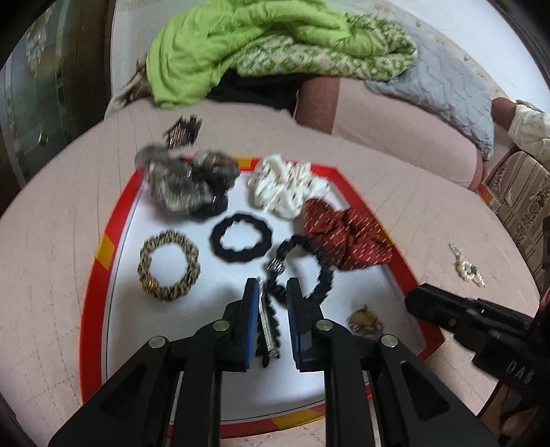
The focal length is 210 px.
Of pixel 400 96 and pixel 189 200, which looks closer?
pixel 189 200

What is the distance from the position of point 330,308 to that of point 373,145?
0.543 meters

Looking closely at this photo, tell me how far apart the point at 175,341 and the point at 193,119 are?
0.360 metres

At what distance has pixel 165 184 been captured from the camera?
149mm

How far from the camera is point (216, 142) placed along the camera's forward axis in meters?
0.338

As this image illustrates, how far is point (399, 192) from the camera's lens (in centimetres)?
35.2

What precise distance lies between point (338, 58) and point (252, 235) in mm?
548

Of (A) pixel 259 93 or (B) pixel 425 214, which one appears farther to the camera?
(A) pixel 259 93

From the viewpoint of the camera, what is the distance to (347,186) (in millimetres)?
266

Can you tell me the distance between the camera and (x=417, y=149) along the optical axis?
515 mm

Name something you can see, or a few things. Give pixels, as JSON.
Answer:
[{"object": "red-rimmed white tray", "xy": [91, 303]}]

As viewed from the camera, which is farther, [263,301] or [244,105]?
[244,105]

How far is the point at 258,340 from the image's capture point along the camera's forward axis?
12.6cm

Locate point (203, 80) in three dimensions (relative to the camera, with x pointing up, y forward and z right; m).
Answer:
(0.386, 0.422, -0.180)

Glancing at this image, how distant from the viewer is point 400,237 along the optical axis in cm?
25.5

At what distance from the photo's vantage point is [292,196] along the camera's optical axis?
212 mm

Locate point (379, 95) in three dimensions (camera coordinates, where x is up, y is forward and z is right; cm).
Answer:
(38.8, 46.1, 30.5)

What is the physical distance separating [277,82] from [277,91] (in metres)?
0.029
